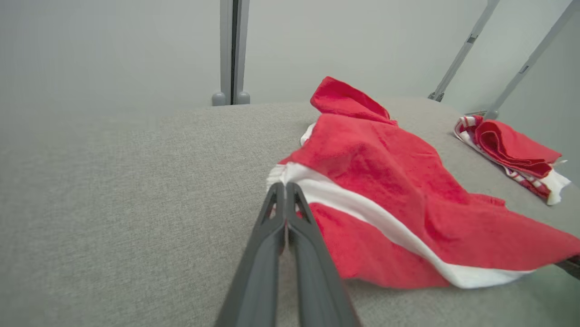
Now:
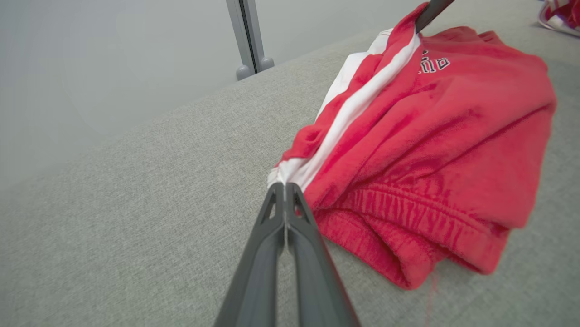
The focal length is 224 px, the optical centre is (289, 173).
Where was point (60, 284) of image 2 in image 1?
out of view
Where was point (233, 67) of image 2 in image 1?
[210, 91]
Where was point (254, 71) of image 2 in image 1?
[230, 101]
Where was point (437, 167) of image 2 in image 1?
hidden
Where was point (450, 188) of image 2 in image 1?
hidden
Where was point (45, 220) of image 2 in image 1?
out of view
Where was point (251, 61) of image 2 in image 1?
[229, 91]
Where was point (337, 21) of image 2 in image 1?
[314, 81]
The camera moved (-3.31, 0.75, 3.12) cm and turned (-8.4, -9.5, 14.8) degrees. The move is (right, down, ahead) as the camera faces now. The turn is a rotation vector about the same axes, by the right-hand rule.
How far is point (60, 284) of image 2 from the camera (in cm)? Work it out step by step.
Match in image 1: out of view, so can't triangulate
Depth ≈ 13.8 cm
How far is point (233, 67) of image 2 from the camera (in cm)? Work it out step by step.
Match in image 1: (210, 91)
Lens distortion: small
With the camera's turn undone = (210, 91) rotated by (8.4, 9.5, -14.8) degrees = (224, 76)
Disparity in x = 224 - 233 = -9 px, too small to triangulate
Depth ≈ 58.0 cm
